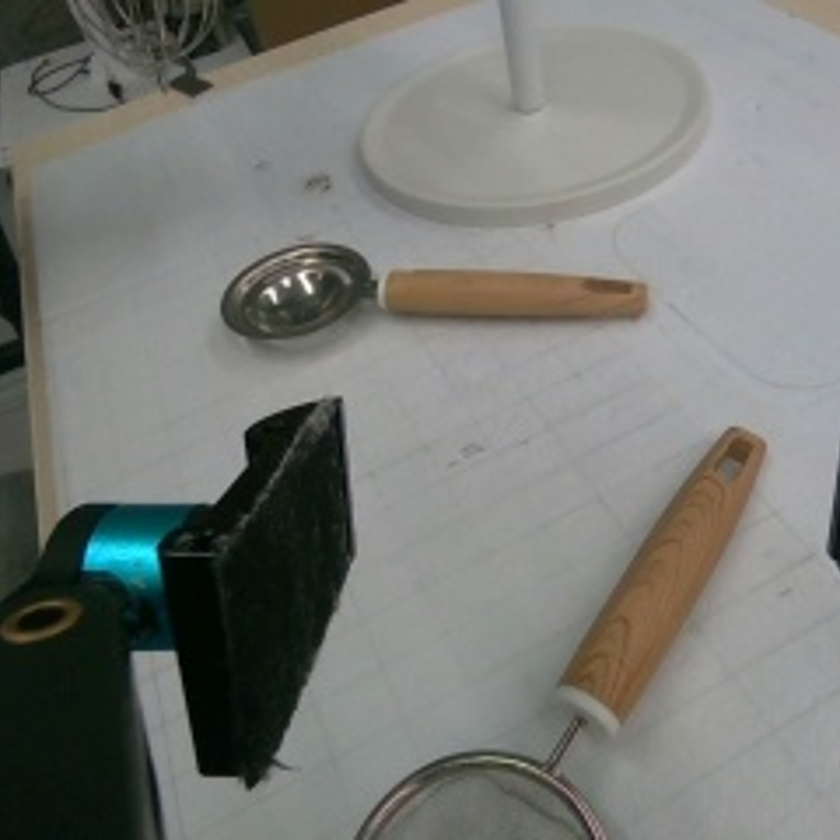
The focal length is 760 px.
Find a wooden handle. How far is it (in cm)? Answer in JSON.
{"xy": [652, 603], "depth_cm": 22.6}
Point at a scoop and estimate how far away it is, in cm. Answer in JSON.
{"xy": [306, 285], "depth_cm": 37.7}
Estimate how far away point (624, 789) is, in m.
0.215
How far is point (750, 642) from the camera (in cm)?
23.7
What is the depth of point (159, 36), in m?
2.012
